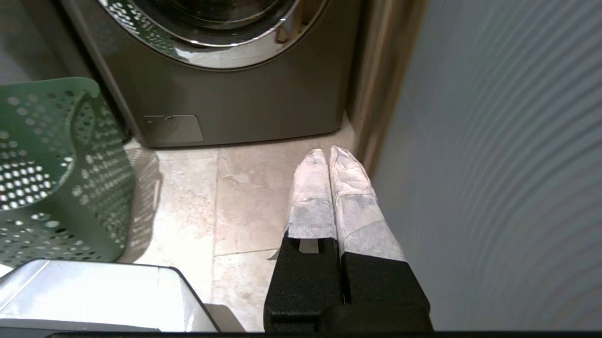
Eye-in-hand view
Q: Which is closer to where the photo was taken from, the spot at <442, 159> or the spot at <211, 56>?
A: The spot at <442, 159>.
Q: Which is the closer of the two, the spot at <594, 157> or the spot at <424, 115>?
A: The spot at <594, 157>.
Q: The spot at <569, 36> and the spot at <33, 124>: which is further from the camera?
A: The spot at <33, 124>.
